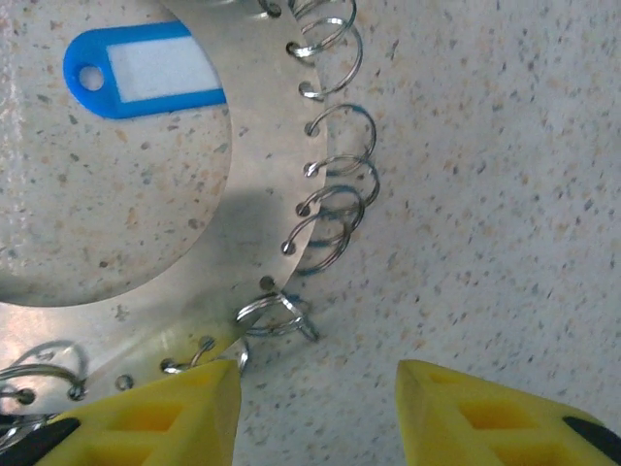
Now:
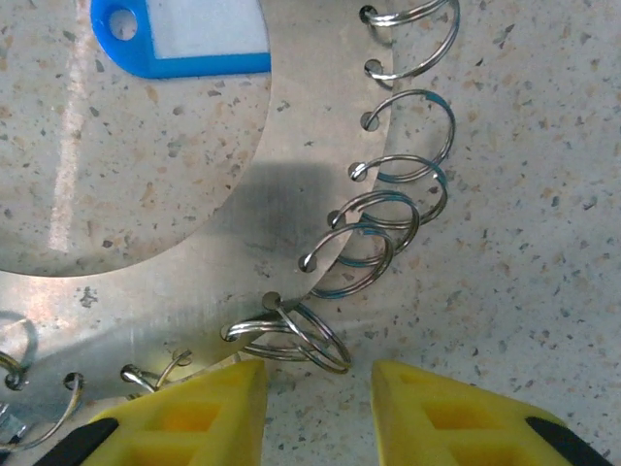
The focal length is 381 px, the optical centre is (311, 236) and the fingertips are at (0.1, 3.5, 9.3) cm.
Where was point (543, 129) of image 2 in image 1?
[436, 116]
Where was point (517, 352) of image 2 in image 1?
[449, 293]
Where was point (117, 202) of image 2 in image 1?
[106, 228]
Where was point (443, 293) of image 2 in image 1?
[384, 257]
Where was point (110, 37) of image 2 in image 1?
[81, 89]
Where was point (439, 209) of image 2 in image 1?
[376, 194]
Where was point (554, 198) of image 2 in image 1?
[454, 168]
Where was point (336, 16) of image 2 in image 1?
[268, 54]
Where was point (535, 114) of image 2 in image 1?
[427, 106]
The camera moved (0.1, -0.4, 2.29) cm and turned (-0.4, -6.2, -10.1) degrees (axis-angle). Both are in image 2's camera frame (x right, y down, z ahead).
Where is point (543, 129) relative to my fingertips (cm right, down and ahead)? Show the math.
Same point in image 1: (436, 116)
Lens distortion: small
Corrected for the turn = (436, 116) rotated by (0.4, 6.2, 10.1) degrees = (504, 136)
Parallax in x = 504 - 543 = -39 px
Pixels from centre = 504 - 311 = 193 px
Depth = (focal length * move right - pixels from centre * move ahead) / parallax = (381 * 0.1 - 193 * 2.29) / (-39) = (38.1 - 441.97) / (-39) = -403.87 / (-39) = 10.4 cm
Right of the camera = (x - centre x) * depth / focal length = (543 - 311) * 10.4 / 381 = 6.3 cm
Down from the camera = (y - centre y) * depth / focal length = (129 - 236) * 10.4 / 381 = -2.9 cm
From the fingertips = (right, down, depth) - fingertips = (6.3, -2.9, 10.4) - (0.1, 3.5, 9.3) = (6.2, -6.4, 1.1) cm
Between the fingers? no
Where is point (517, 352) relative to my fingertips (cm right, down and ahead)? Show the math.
Same point in image 1: (449, 293)
Lens distortion: small
Corrected for the turn = (449, 293) rotated by (0.4, 6.2, 10.1) degrees = (485, 321)
Parallax in x = 485 - 517 = -32 px
Pixels from centre = 485 - 311 = 174 px
Depth = (focal length * move right - pixels from centre * move ahead) / parallax = (381 * 0.1 - 174 * 2.29) / (-32) = (38.1 - 398.46) / (-32) = -360.36 / (-32) = 11.3 cm
Right of the camera = (x - centre x) * depth / focal length = (517 - 311) * 11.3 / 381 = 6.1 cm
Down from the camera = (y - centre y) * depth / focal length = (352 - 236) * 11.3 / 381 = 3.4 cm
From the fingertips = (right, down, depth) - fingertips = (6.1, 3.4, 11.3) - (0.1, 3.5, 9.3) = (6.0, -0.1, 2.0) cm
Between the fingers? no
